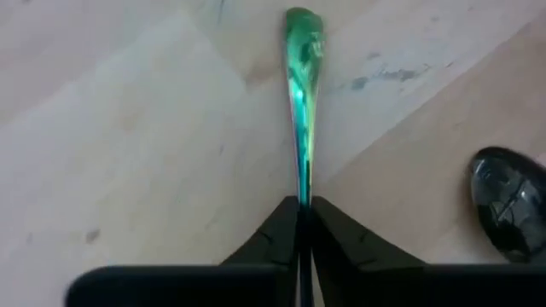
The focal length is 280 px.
How far away from the viewer does the slim iridescent green metal spoon at pixel <302, 85> sit? Round it. Write numbers in words.
Ten centimetres.

Give me the direct distance from the slim iridescent green metal spoon at pixel <302, 85> to the wooden desk at pixel <128, 153>. Round it. Write numbers in words.
Seven centimetres.

What depth would a depth sensor at the camera report for the wooden desk at pixel <128, 153>? Round it. Write numbers in words.
Ten centimetres.

What's the spatial distance between the spot at <519, 136> and the spot at <481, 186>? Round it. Write numbers in words.
Three centimetres.

The spot at <481, 186> — depth? Round it. Write numbers in words.
Ten centimetres.

need distance the spot at <77, 225> to the spot at <281, 93>
Round it. Write numbers in words.
Nine centimetres.

